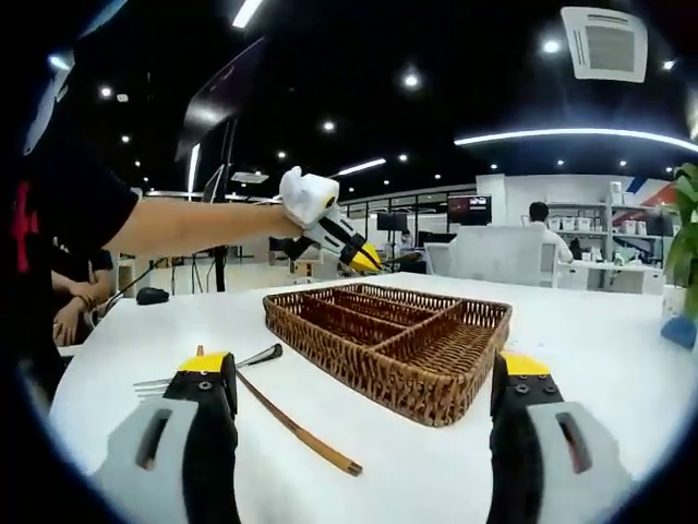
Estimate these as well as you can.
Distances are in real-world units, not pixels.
[INFO] measured distance the spot at (205, 396) to the spot at (520, 396): 4.6 inches
[INFO] the spot at (205, 396) depth (from camera): 2.4 inches
[INFO] direct distance the spot at (520, 401)–the spot at (199, 396): 4.7 inches
[INFO] the spot at (199, 396) distance to camera: 2.3 inches
[INFO] estimated depth of the spot at (520, 396): 2.3 inches
